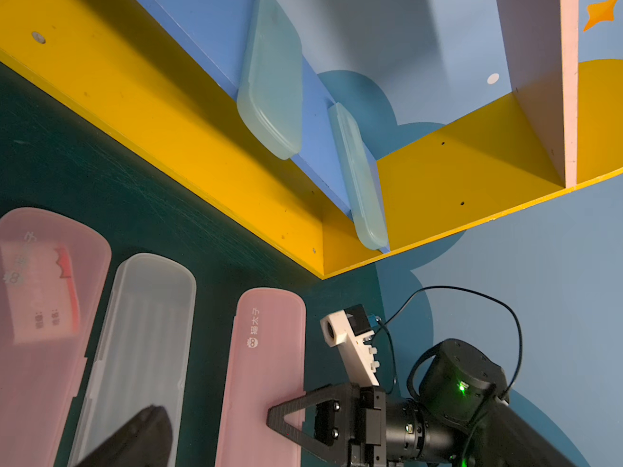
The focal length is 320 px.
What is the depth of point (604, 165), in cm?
40.5
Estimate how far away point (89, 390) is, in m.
0.24
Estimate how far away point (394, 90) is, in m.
0.69
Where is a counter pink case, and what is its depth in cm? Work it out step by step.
Location: (256, 462)
Edges: (225, 387), (304, 391)
Size in pixels = √((304 - 225)² + (391 - 387)²) = 79 px
Real size ≈ 7.5 cm
Distance from the camera = focal length × real size / size in pixels = 320 × 7.5 / 79 = 30.4 cm
